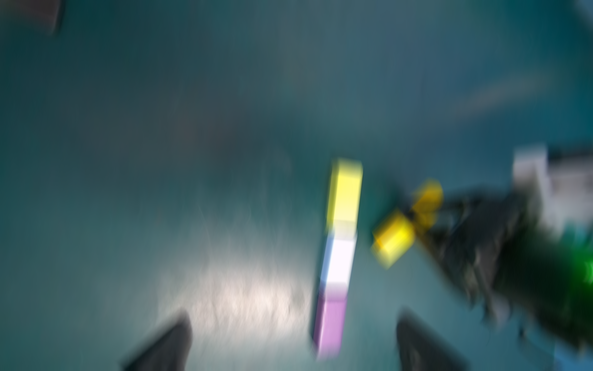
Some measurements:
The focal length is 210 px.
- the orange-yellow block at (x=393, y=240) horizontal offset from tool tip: Right by 0.108m
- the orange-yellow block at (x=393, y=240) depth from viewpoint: 0.223m
